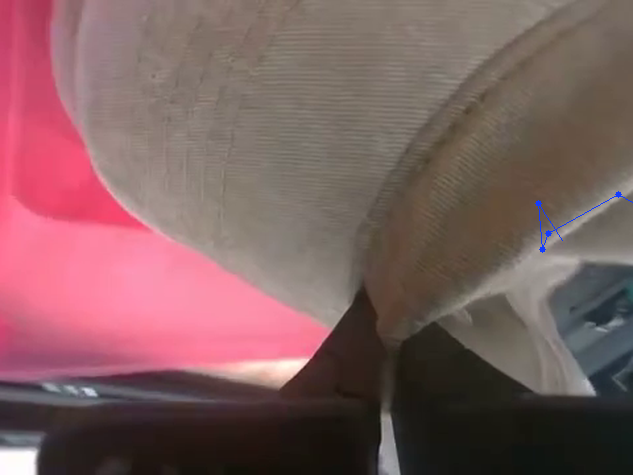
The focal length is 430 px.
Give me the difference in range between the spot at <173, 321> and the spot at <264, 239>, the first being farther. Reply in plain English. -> Depth difference is 0.128 m.
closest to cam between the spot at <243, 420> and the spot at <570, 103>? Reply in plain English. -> Should be the spot at <243, 420>.
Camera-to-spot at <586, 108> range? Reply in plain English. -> Depth: 0.079 m.
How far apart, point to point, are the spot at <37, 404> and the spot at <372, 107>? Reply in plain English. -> That's roughly 0.269 m.
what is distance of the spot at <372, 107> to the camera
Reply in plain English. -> 0.088 m, roughly.
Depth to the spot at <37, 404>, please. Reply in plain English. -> Maybe 0.254 m.
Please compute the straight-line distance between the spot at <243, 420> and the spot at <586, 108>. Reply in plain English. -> Somewhere around 0.082 m.
